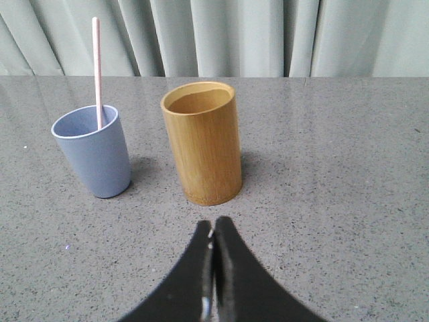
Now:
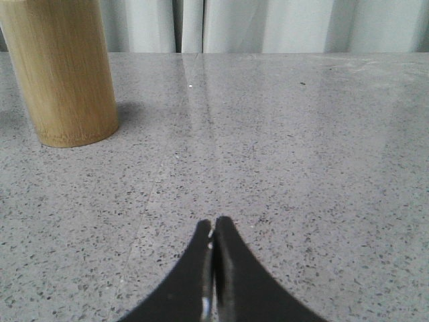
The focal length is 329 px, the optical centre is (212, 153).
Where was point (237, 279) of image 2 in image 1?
on the gripper
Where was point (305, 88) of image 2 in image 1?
[420, 138]
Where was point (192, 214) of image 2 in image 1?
[310, 296]
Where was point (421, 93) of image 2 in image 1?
out of view
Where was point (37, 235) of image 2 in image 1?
hidden
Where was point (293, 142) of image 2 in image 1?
[402, 219]
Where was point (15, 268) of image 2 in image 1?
out of view
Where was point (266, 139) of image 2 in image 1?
[376, 213]
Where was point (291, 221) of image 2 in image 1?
[396, 319]
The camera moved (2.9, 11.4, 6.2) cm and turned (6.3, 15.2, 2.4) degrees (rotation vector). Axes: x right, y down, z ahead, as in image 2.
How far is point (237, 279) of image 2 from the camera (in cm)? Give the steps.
In image 1: it moves with the camera, so can't triangulate
Estimated depth ~ 7.5 cm
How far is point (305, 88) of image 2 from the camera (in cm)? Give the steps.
In image 1: (420, 138)
Lens distortion: small
Without the rotation = (420, 138) rotated by (-6.3, -15.2, -2.4) degrees = (313, 168)
Parallax in y = 168 - 88 = 80 px
Pixels from centre = 168 - 153 = 15 px
Depth = (focal length * move down - pixels from centre * move ahead) / parallax = (329 * 11.4 - 15 * 6.2) / 80 = (3750.6 - 93) / 80 = 3657.6 / 80 = 45.7 cm
